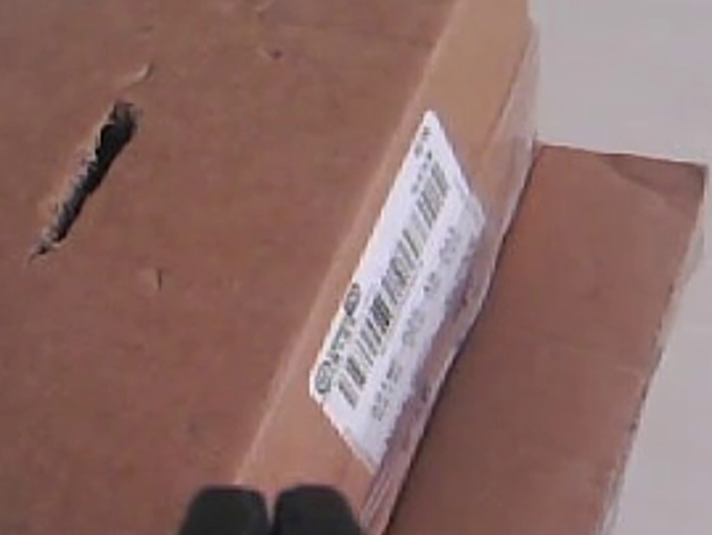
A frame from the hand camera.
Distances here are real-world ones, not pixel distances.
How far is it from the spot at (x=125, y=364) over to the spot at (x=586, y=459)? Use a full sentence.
The spot at (x=586, y=459) lies at a distance from the spot at (x=125, y=364) of about 5.5 in.

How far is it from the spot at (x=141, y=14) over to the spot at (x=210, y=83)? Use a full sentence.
The spot at (x=210, y=83) lies at a distance from the spot at (x=141, y=14) of about 1.3 in.

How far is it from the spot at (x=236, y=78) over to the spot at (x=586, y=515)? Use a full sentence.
The spot at (x=586, y=515) lies at a distance from the spot at (x=236, y=78) of about 5.7 in.

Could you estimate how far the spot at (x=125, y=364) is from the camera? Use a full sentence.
In camera coordinates, the spot at (x=125, y=364) has a depth of 10.7 in.

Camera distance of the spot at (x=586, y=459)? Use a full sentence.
In camera coordinates, the spot at (x=586, y=459) has a depth of 13.9 in.

